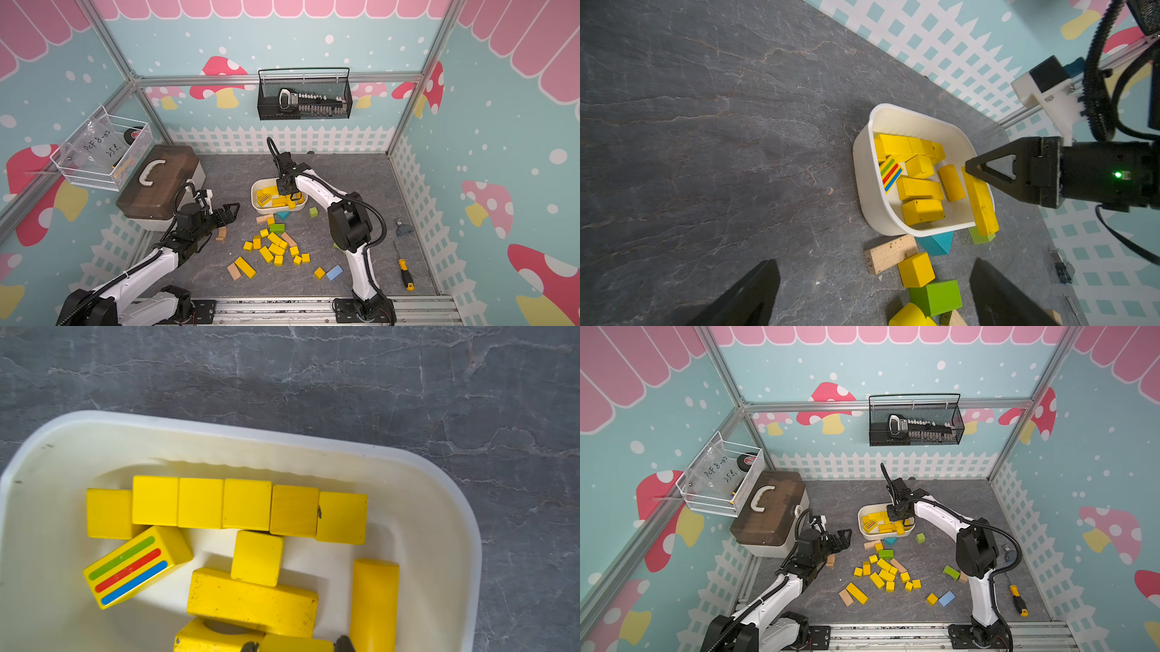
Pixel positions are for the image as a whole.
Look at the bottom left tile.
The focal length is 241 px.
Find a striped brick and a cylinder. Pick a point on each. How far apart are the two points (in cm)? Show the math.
Striped brick: pixel (131, 569), depth ≈ 15.7 cm
Cylinder: pixel (374, 613), depth ≈ 15.6 cm
Difference in the image plane ≈ 16.1 cm
Depth difference = 15.7 - 15.6 = 0.1 cm
Total distance = sqrt(difference in the image plane^2 + depth difference^2) = sqrt(16.1^2 + 0.1^2) = 16.1 cm
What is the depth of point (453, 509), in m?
0.12
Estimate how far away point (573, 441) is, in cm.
18.0
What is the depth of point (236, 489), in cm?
15.7
